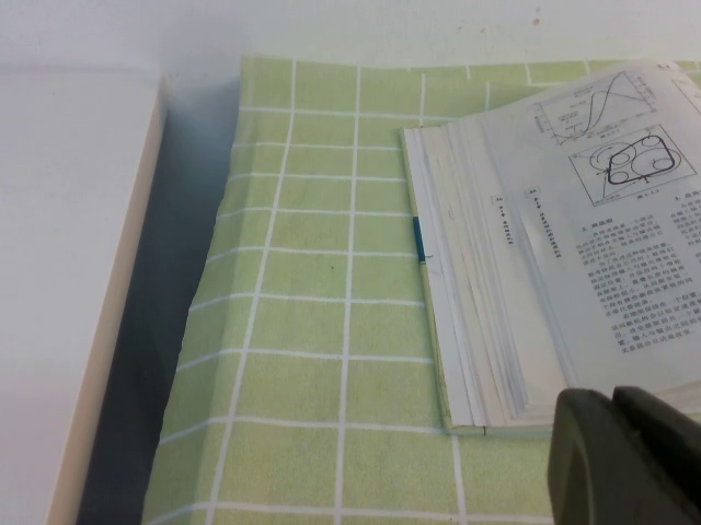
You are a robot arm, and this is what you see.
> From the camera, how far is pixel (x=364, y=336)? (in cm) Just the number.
34.2
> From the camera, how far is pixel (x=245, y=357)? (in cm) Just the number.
33.0
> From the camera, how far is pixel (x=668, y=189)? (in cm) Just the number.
36.5
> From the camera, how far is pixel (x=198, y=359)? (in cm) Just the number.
33.1
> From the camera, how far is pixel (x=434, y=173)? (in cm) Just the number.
45.9
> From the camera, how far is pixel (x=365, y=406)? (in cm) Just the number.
30.8
